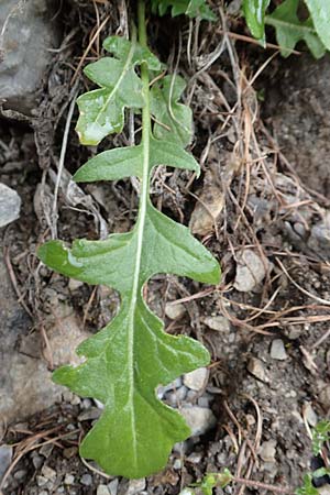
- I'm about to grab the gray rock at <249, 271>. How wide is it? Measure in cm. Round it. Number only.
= 1
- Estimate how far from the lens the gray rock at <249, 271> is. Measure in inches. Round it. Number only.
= 11
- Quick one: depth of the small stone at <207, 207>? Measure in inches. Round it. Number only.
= 11
